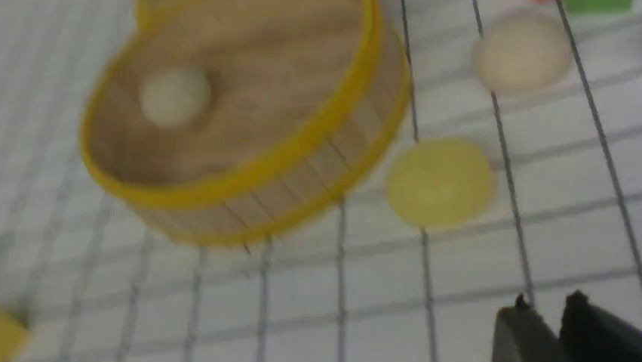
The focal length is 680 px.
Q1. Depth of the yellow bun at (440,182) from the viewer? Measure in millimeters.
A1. 357

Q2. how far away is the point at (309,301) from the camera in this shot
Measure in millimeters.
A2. 390

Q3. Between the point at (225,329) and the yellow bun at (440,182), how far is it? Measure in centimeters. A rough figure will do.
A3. 16

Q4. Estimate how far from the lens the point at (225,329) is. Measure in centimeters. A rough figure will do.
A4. 42

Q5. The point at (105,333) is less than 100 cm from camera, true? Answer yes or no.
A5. yes

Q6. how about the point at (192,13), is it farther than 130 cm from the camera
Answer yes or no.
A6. no

